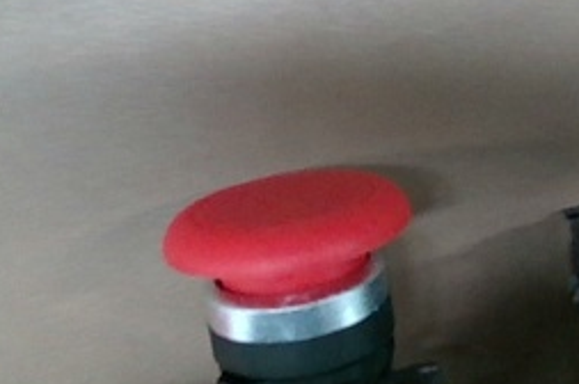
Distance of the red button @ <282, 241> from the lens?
13.6 cm.

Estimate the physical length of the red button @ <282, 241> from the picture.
3.9 cm.

